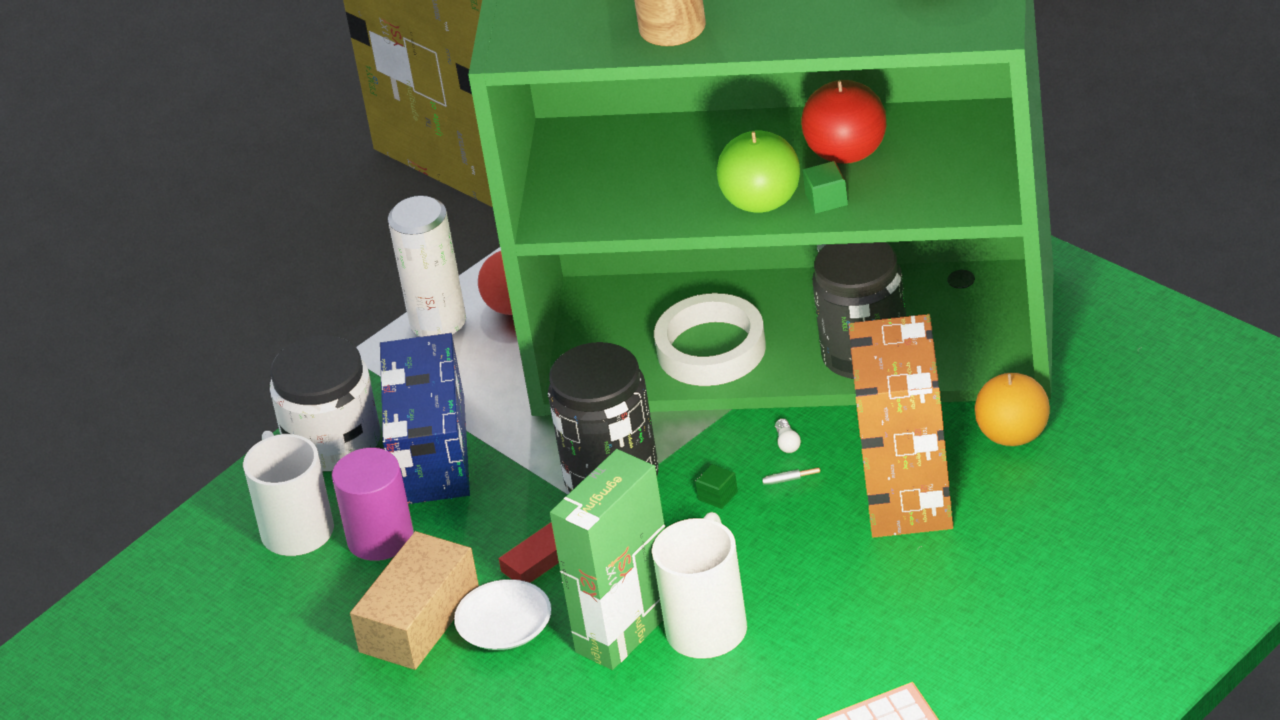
Q: The bulb seen at (787, 437) — depth? (in feet)
A: About 12.3 ft.
Q: How far away does the box seen at (901, 425) sit from the point where this was shot? (in feet)
A: About 11.8 ft.
Q: Guess how far the block seen at (716, 486) is from the lens. (in feet)
A: About 12.2 ft.
Q: How far is the box seen at (901, 425) from the surface at (1027, 447)? (in feet)
A: About 0.6 ft.
